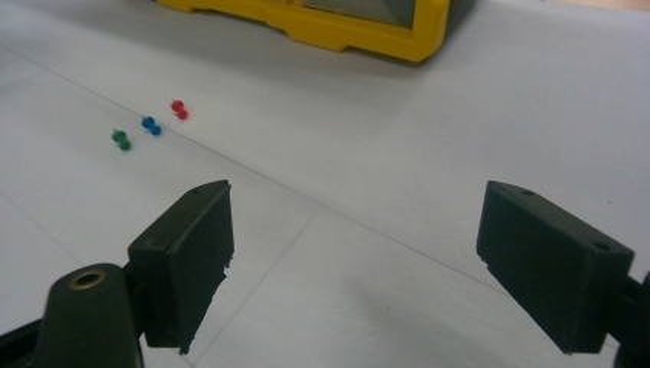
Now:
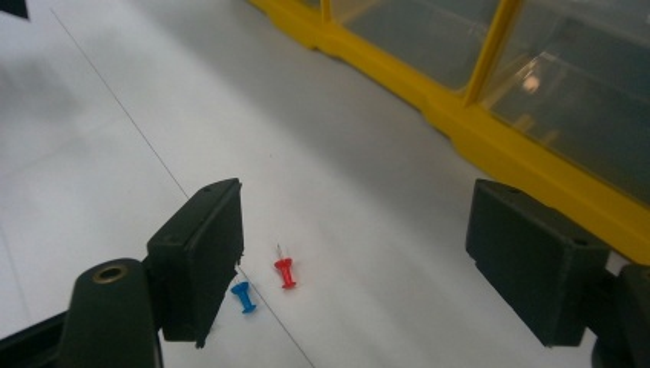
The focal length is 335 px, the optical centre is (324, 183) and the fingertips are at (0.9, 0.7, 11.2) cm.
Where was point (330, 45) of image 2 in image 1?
[200, 2]
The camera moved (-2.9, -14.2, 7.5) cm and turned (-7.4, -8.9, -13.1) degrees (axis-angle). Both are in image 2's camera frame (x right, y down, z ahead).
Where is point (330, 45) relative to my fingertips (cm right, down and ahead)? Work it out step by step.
Same point in image 1: (200, 2)
Lens distortion: small
With the camera's turn undone = (200, 2) rotated by (7.4, 8.9, 13.1) degrees = (299, -70)
Shift in y = -70 - 45 = -115 px
Pixels from centre = -70 - 183 = -253 px
Depth = (focal length * move down - pixels from centre * move ahead) / shift = (335 * (-14.2) - (-253) * 7.5) / (-115) = (-4757 - (-1897.5)) / (-115) = -2859.5 / (-115) = 24.9 cm
Right of the camera = (x - centre x) * depth / focal length = (330 - 324) * 24.9 / 335 = 0.4 cm
Down from the camera = (y - centre y) * depth / focal length = (45 - 183) * 24.9 / 335 = -10.3 cm
From the fingertips = (right, down, depth) - fingertips = (0.4, -10.3, 24.9) - (0.9, 0.7, 11.2) = (-0.5, -11.0, 13.7) cm
Between the fingers? no
